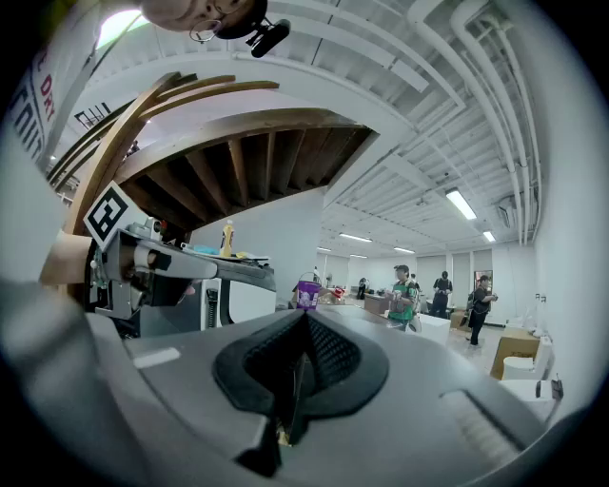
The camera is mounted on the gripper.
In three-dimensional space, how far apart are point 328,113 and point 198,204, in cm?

around 154.7 centimetres

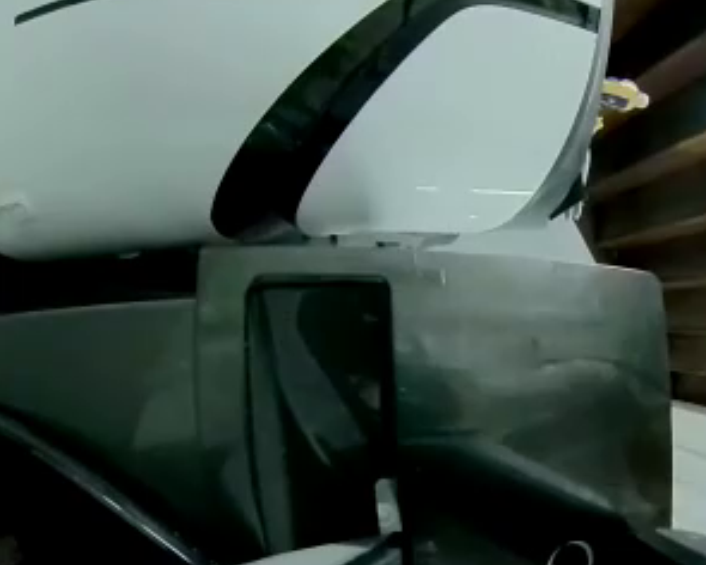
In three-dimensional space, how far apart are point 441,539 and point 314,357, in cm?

around 5.1 centimetres

